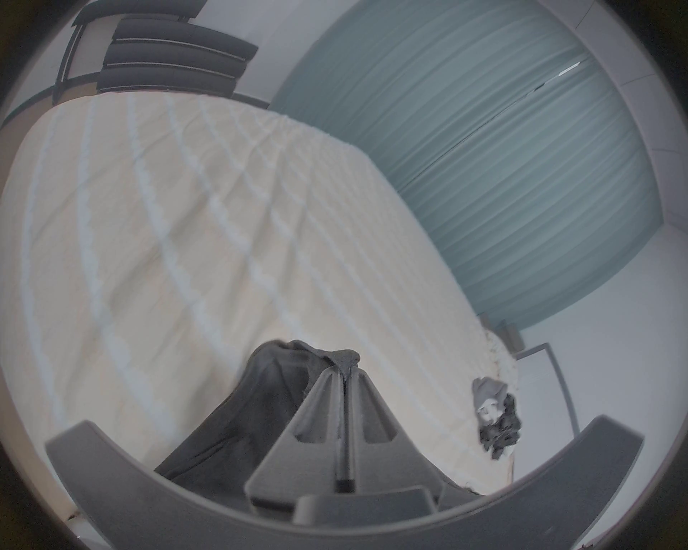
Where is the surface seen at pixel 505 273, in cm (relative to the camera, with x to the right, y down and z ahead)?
(135.8, -1.5, 124.4)

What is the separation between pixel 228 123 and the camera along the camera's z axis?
282 millimetres

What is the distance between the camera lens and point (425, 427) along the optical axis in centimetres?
26.4

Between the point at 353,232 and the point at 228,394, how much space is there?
365 millimetres

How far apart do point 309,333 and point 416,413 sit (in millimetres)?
246

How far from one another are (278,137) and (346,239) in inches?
12.92

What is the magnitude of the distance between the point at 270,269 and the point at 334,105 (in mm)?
1794

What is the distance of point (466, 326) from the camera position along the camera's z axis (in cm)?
80.4

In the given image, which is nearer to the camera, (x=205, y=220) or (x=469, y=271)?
(x=205, y=220)

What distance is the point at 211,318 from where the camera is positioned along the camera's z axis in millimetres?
144

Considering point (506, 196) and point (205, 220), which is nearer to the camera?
point (205, 220)

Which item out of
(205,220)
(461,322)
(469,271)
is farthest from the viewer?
(469,271)

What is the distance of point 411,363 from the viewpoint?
12.85 inches

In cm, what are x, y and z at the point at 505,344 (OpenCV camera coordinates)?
(141.0, 60.0, 123.4)

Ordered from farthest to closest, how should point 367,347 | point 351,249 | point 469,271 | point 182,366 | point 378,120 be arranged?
point 469,271, point 378,120, point 351,249, point 367,347, point 182,366

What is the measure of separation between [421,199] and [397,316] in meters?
1.267

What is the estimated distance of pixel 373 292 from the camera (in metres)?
0.350

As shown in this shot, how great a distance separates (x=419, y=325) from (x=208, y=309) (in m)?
0.423

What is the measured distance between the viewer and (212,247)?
0.563 feet

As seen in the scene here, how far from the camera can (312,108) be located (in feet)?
4.414

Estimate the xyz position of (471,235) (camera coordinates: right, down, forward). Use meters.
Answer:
(1.006, -0.312, 1.264)

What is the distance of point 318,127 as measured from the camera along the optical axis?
1415 mm

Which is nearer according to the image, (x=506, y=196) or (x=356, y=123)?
(x=506, y=196)
